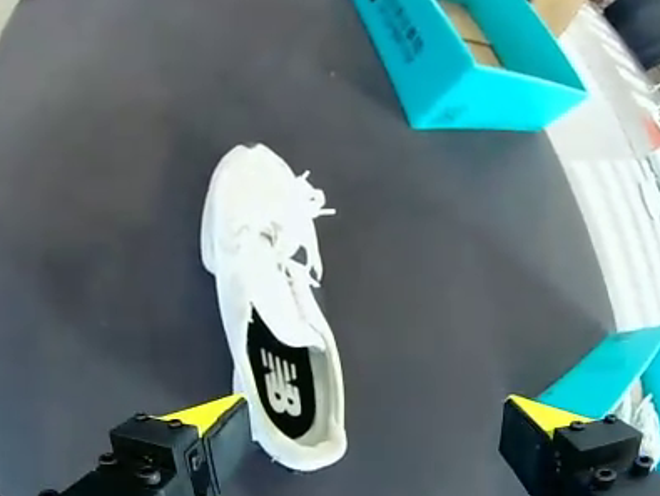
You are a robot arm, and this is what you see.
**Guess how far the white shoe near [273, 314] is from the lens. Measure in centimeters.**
Approximately 23.1 centimeters.

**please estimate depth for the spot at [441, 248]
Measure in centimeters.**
Approximately 41.4 centimeters.

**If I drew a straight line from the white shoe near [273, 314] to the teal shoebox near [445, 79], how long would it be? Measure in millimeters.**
Approximately 334 millimeters.

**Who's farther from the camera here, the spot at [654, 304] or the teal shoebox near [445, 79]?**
The spot at [654, 304].

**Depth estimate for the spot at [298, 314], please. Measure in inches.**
Approximately 9.4 inches.

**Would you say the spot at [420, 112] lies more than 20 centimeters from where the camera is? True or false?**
True.

